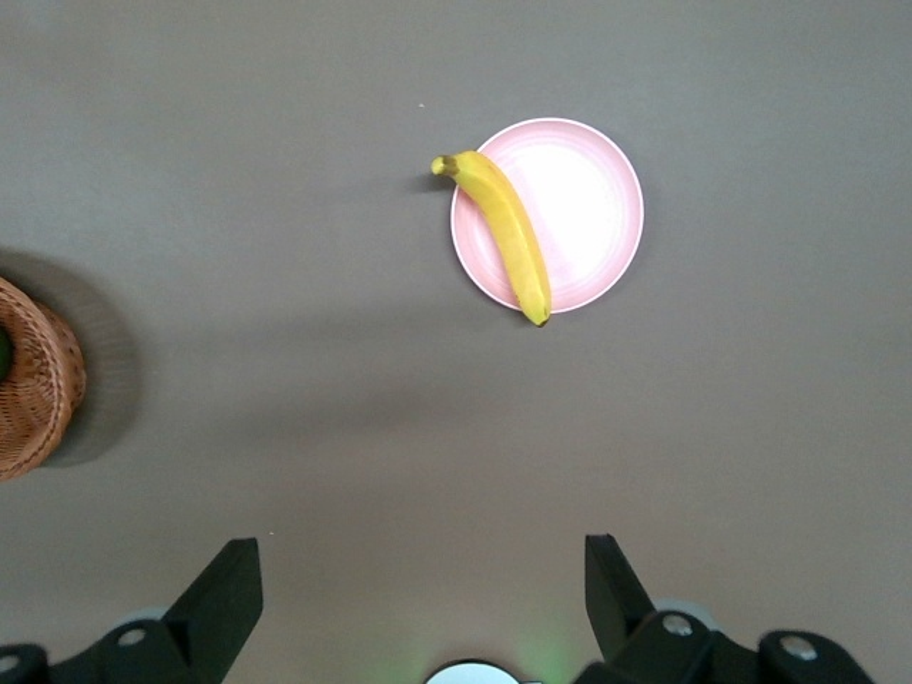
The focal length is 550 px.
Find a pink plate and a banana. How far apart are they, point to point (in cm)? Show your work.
Pink plate: at (574, 181), depth ≈ 57.0 cm
Banana: at (476, 174), depth ≈ 52.2 cm
Difference in the image plane ≈ 10.4 cm
Depth difference = 57.0 − 52.2 = 4.8 cm
Total distance = √(difference in the image plane² + depth difference²) = √(10.4² + 4.8²) = 11.5 cm
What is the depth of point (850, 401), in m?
0.616
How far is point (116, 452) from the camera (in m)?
0.660
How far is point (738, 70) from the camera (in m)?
0.549
